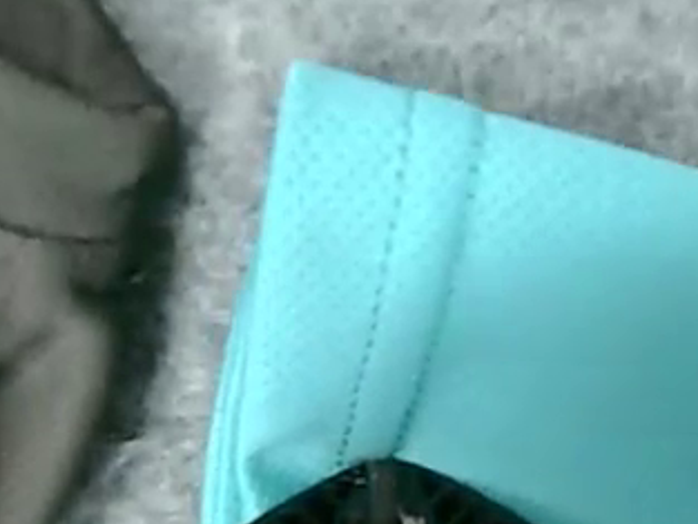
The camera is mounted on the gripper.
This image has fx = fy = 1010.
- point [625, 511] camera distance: 0.124 m.
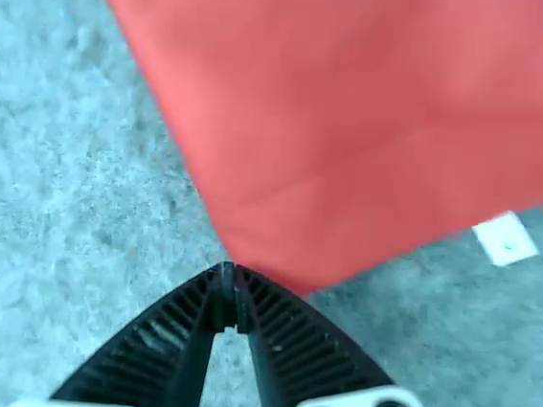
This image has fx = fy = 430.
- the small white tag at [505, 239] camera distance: 0.170 m.
